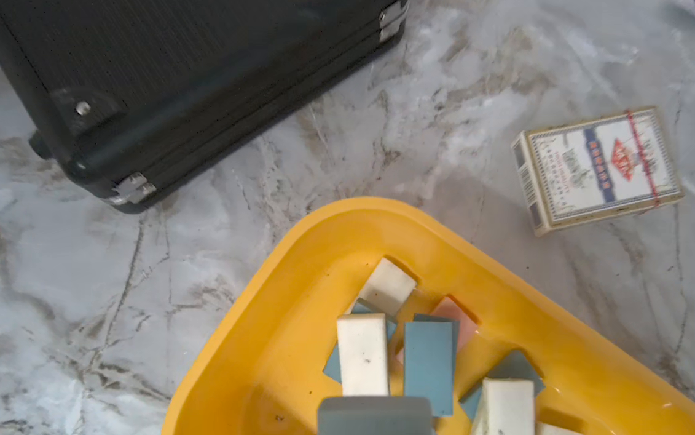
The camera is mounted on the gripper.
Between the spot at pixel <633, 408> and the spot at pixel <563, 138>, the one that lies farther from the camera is the spot at pixel <563, 138>.
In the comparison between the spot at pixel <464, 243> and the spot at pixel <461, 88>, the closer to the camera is the spot at pixel <464, 243>.
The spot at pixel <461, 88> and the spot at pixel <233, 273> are 18.2 centimetres apart.
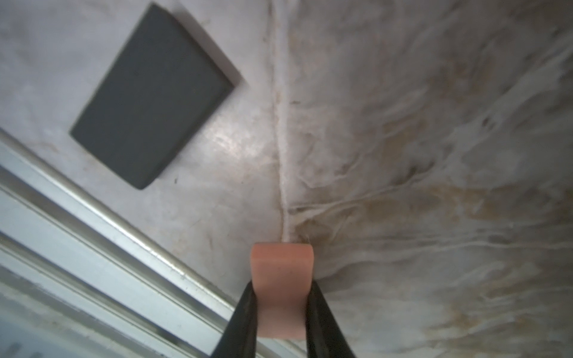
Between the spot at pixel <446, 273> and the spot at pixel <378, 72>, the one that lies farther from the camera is the spot at pixel <446, 273>.
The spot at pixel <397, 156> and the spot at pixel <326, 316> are 5.9 centimetres apart.
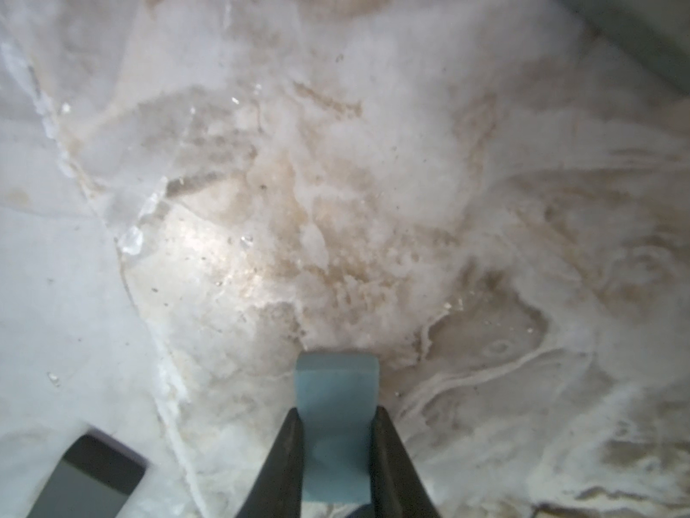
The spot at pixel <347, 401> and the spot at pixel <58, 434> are 10.5 centimetres apart.
